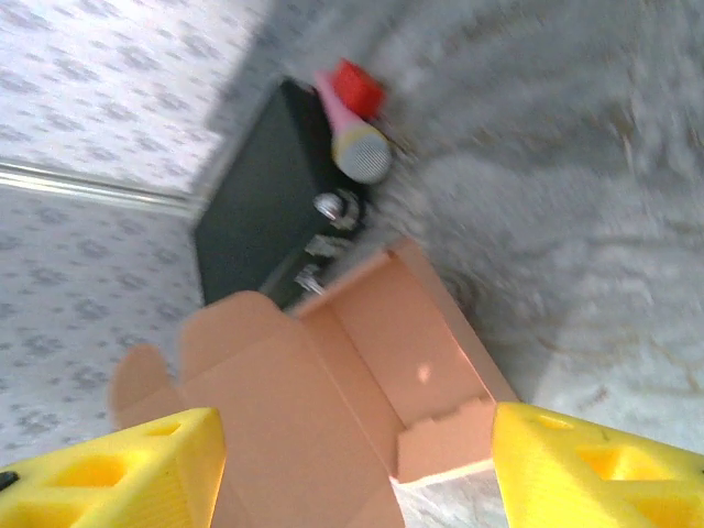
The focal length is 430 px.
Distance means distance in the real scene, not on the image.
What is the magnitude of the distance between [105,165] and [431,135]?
0.660 m

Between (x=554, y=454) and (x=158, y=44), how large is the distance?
677mm

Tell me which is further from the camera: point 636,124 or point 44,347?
point 44,347

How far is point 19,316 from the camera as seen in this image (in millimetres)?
665

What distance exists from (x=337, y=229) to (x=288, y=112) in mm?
142

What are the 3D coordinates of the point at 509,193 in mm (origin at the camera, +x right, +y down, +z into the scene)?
(117, -54, 321)

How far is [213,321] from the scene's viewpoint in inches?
11.45

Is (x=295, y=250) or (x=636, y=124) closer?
(x=636, y=124)

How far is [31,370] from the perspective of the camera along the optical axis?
64.7 centimetres

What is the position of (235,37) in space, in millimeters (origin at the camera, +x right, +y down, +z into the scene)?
(-163, -314, 591)

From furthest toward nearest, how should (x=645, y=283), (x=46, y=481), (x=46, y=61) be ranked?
1. (x=46, y=61)
2. (x=645, y=283)
3. (x=46, y=481)

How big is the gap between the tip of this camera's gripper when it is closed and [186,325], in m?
0.218

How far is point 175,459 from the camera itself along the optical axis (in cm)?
7.2

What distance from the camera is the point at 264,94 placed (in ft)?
2.248

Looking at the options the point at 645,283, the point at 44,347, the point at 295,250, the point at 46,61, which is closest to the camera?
the point at 645,283

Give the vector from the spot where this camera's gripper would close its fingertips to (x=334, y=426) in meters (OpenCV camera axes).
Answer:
(-0.014, 0.081, 0.215)

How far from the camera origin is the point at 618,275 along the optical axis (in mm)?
260

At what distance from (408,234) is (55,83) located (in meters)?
0.566

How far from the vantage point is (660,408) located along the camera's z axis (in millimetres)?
238

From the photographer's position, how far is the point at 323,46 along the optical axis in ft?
1.756

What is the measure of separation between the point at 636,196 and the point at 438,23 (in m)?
0.242

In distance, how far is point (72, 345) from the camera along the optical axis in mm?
692

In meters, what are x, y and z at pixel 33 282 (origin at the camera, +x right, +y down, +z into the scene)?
(-0.524, 0.029, 0.696)

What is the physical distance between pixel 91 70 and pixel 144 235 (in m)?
0.331

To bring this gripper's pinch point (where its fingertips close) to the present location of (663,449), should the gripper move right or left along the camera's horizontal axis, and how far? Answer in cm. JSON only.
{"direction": "right", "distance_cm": 4.9}

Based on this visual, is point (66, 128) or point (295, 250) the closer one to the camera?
point (295, 250)

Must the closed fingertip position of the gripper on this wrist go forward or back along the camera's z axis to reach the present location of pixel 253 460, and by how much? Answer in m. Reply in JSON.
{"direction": "forward", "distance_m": 0.168}
